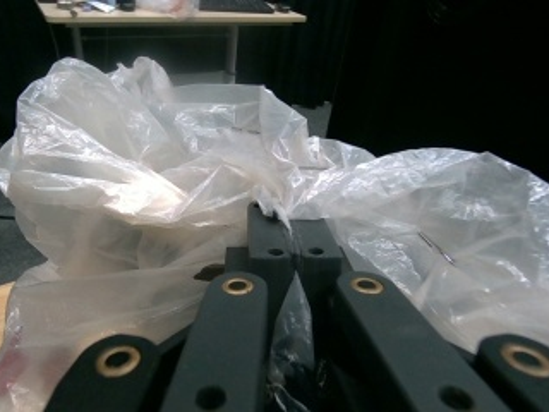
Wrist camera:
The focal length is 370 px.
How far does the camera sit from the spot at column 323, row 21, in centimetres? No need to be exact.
It's 242 centimetres away.
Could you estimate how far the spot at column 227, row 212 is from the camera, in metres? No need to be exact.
Roughly 0.12 metres from the viewpoint.
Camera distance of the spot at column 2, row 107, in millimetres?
Its depth is about 1583 millimetres.
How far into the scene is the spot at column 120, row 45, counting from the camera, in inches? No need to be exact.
About 65 inches from the camera.
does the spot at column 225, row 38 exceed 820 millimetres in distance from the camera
yes
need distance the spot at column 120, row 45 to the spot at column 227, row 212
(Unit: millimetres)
They're about 1823 millimetres apart.
